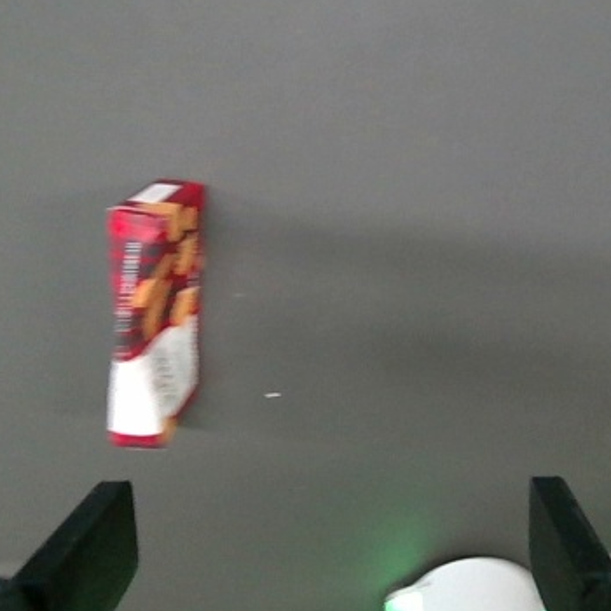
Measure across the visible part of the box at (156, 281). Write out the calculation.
Actual size: about 22.3 cm
Edges: (156, 182), (156, 446)
Size in pixels = 446 - 182 = 264 px
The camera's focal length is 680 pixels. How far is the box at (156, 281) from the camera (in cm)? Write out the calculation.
Depth = focal length * actual size / size in pixels = 680 * 22.3 / 264 = 57.4 cm
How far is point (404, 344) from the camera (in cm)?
64.7
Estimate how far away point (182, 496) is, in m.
0.711
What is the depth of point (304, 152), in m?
0.588
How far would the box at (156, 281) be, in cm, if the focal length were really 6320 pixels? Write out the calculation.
Depth = focal length * actual size / size in pixels = 6320 * 22.3 / 264 = 533.8 cm
